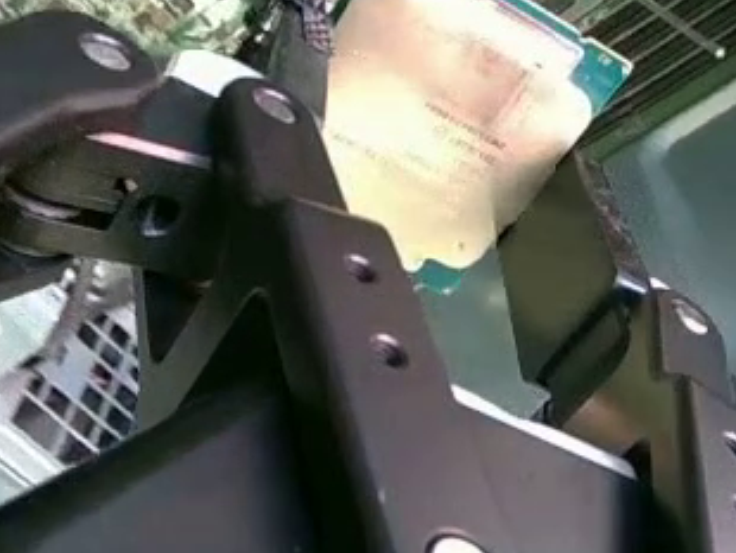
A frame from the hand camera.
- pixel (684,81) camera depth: 330 mm
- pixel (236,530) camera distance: 69 mm
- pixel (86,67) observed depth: 102 mm
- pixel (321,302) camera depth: 83 mm
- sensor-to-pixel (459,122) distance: 150 mm
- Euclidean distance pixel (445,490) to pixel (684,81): 292 mm
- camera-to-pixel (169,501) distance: 68 mm
